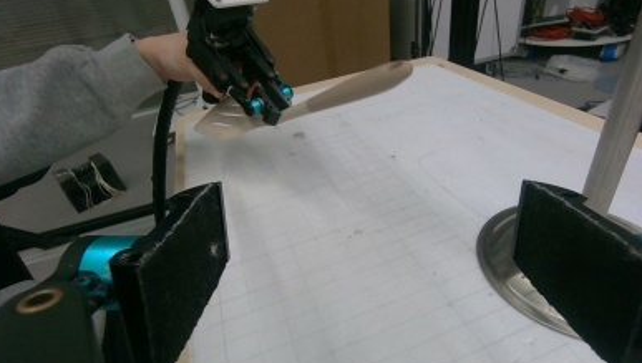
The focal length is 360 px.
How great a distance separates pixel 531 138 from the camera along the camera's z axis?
441 millimetres

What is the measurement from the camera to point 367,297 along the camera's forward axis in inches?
10.98

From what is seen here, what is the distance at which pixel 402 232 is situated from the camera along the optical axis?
13.16 inches

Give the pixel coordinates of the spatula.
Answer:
[345,88]

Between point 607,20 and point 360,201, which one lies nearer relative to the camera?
point 360,201

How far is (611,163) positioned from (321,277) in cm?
22.0

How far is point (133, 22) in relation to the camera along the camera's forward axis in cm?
236.6

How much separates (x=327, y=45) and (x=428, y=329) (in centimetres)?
209.8

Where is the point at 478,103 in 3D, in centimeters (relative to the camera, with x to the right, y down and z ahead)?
(24.2, -12.0, 54.7)

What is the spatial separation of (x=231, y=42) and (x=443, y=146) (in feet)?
0.919

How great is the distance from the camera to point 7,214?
6.081ft

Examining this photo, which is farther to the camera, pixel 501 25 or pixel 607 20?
pixel 607 20

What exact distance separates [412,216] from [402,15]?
95.27 inches

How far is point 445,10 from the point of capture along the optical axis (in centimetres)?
177.3

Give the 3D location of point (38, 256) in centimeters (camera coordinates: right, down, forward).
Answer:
(-117.4, 31.2, 151.5)

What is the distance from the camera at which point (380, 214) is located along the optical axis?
0.361 metres

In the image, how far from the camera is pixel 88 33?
7.659ft

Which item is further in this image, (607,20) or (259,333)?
(607,20)
